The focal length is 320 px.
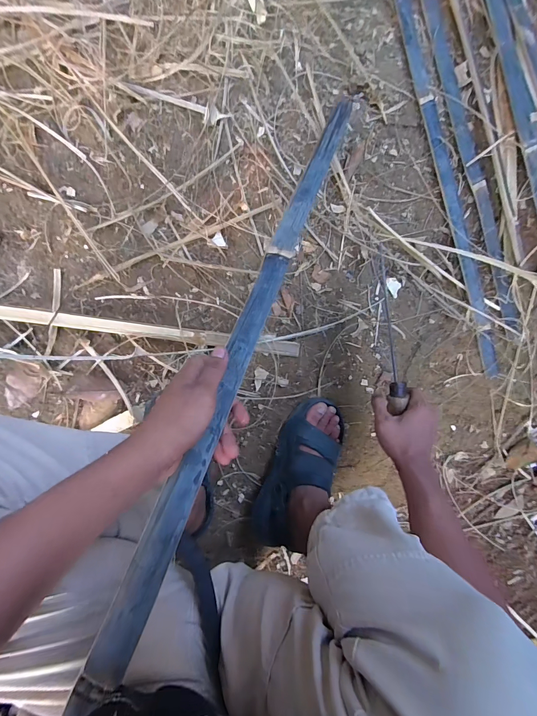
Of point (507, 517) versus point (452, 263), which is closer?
point (452, 263)

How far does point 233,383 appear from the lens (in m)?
0.34

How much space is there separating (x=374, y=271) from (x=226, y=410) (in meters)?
0.43

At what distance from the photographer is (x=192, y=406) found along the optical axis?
10.84 inches

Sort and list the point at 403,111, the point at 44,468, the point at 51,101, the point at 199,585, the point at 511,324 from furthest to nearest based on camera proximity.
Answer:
1. the point at 511,324
2. the point at 403,111
3. the point at 51,101
4. the point at 199,585
5. the point at 44,468

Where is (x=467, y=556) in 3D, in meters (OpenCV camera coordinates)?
(0.230, 0.228, 0.374)

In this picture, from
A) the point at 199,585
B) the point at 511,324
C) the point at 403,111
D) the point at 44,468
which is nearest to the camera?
the point at 44,468

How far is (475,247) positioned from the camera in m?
0.64

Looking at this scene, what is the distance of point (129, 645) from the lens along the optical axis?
0.25 metres

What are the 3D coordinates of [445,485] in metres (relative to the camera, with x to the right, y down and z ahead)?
(0.369, 0.267, 0.676)

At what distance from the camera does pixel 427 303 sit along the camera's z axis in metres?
0.64

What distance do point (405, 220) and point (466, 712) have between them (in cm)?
65.5

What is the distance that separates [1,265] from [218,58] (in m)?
0.50

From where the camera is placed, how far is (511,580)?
74.8cm

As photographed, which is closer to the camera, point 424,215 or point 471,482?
point 424,215

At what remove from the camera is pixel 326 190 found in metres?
0.59

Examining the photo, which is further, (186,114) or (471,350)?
(471,350)

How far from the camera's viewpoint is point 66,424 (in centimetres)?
57.0

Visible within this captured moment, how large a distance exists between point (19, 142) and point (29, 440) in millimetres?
504

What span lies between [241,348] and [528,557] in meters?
0.87

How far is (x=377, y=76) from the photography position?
589mm

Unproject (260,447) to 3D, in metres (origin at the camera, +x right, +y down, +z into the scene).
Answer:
(-0.015, 0.172, 0.621)

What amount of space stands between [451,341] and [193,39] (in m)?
0.71
